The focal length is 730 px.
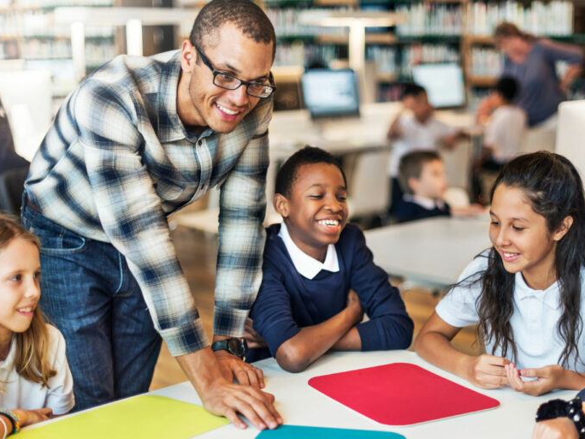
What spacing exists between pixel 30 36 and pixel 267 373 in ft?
17.6

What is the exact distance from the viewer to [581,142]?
7.13 ft

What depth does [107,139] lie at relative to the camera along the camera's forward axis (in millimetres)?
1320

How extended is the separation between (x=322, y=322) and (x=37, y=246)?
627 millimetres

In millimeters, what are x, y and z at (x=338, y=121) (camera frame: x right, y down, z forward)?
(368, -792, 5850)

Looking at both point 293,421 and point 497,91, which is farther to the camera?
point 497,91

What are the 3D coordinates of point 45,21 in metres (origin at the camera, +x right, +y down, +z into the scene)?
(-1.95, -1.56, 5.79)

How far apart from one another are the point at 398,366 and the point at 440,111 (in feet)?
17.5

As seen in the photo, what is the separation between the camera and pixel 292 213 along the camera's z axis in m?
1.74

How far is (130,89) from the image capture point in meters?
1.38

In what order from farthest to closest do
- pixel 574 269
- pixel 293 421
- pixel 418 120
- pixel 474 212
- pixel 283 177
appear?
pixel 418 120 → pixel 474 212 → pixel 283 177 → pixel 574 269 → pixel 293 421

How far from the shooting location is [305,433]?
116cm

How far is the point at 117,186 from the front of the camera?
51.8 inches

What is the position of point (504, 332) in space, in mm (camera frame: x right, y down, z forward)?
(440, 235, 1506)

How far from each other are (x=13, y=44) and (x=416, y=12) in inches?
158

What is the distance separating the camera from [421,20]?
7.56 meters

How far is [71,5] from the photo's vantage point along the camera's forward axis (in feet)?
18.9

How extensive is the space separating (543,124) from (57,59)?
3.99m

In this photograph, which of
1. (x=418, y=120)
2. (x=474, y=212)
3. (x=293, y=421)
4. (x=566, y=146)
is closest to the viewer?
(x=293, y=421)

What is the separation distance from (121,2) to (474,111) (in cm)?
405

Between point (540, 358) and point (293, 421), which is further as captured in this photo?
point (540, 358)

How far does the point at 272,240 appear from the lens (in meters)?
1.72

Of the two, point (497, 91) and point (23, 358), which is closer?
point (23, 358)
